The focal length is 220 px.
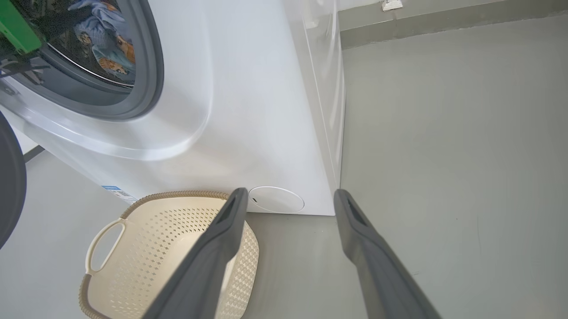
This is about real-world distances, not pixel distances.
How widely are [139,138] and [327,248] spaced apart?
14.97 inches

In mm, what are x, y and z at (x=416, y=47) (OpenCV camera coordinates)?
(426, -355, 681)

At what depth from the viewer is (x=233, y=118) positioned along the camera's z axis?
0.255 meters

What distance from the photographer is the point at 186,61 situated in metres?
0.228

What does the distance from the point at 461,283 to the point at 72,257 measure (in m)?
0.910

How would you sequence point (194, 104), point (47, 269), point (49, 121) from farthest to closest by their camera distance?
point (47, 269)
point (49, 121)
point (194, 104)

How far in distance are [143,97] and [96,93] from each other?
156 mm

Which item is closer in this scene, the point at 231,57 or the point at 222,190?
the point at 231,57

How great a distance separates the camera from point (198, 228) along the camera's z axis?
1.620ft

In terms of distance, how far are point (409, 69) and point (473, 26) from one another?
28.3 centimetres

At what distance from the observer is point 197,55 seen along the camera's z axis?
21.6 cm

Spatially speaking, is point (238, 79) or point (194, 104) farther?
point (194, 104)

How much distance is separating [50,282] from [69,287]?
0.094m

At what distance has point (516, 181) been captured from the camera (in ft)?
1.184

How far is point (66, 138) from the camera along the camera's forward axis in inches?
14.74

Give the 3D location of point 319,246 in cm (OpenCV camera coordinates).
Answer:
(6.6, 16.5, 39.9)

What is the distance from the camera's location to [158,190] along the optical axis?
46.9 centimetres

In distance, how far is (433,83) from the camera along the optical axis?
0.567 metres

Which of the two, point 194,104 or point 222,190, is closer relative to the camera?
point 194,104

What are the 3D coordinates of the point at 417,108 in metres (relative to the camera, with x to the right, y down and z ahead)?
(0.331, -0.123, 0.533)

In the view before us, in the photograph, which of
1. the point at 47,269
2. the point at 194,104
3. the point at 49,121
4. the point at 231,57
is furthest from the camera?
the point at 47,269

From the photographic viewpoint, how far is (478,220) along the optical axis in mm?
345

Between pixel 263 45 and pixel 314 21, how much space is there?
0.097 m
